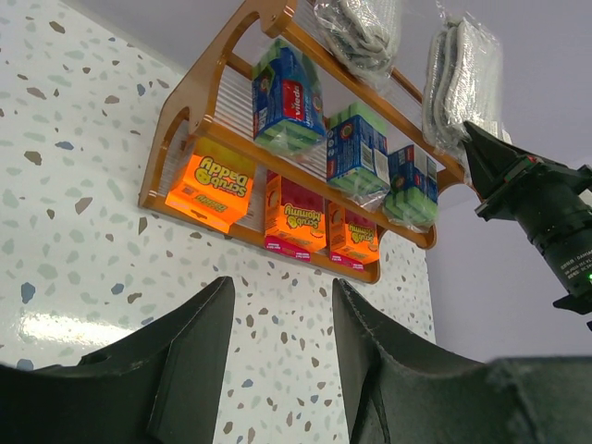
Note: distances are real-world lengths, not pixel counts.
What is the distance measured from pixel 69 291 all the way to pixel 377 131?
460 millimetres

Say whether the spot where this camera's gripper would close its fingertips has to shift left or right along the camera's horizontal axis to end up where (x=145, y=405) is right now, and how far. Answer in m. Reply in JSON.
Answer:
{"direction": "left", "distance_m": 0.019}

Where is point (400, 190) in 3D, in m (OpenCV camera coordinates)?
(0.165, -0.059, 0.606)

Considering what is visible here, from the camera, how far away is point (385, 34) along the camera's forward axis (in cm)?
35.0

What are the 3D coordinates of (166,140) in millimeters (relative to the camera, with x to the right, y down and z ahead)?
(-185, -116, 490)

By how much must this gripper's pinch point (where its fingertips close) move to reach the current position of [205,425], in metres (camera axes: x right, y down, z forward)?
(-0.019, 0.033, -0.047)

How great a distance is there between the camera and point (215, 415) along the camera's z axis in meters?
0.114

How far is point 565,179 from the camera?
344 mm

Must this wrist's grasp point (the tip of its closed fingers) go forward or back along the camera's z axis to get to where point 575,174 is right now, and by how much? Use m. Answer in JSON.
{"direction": "forward", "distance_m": 0.200}

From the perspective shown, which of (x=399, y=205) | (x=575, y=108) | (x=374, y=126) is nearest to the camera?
(x=374, y=126)

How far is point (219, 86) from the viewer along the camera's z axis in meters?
0.442

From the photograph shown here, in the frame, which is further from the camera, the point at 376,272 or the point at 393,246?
the point at 393,246

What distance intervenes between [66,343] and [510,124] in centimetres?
83.1

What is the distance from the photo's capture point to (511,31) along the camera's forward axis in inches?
21.97

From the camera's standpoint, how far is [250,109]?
1.516 feet

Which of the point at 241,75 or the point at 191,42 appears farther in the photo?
the point at 191,42

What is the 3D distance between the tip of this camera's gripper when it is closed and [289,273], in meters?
0.493

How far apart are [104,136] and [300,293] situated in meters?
0.389

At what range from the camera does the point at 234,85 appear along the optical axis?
1.503ft

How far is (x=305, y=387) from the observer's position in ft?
1.912

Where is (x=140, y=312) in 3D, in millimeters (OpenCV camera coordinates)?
(-201, 108, 445)

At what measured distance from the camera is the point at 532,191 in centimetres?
34.8

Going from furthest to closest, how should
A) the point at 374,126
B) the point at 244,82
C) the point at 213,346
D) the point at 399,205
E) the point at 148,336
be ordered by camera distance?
1. the point at 399,205
2. the point at 374,126
3. the point at 244,82
4. the point at 213,346
5. the point at 148,336

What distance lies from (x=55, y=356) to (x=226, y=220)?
26.3cm

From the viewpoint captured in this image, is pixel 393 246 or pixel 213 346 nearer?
pixel 213 346

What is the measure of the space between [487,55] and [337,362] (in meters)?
0.527

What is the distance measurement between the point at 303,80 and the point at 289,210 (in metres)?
0.217
